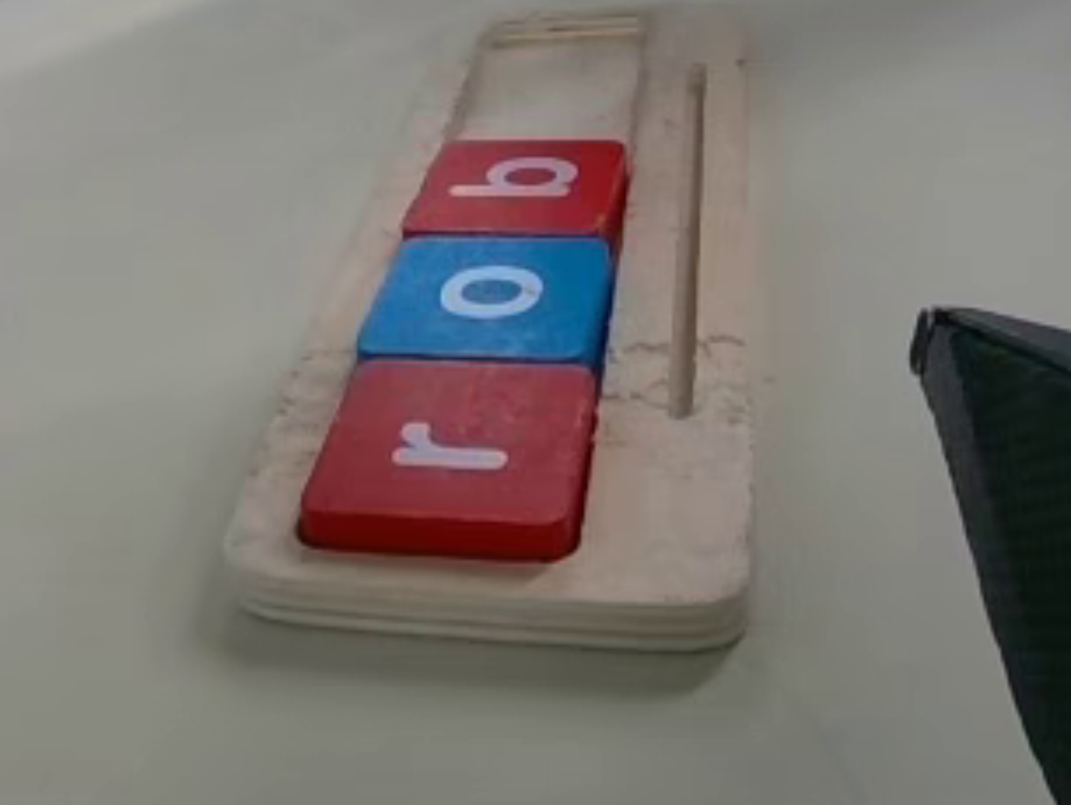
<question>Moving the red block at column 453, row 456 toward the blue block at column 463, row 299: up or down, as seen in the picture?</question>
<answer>Up</answer>
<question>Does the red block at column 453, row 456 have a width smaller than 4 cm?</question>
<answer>Yes</answer>
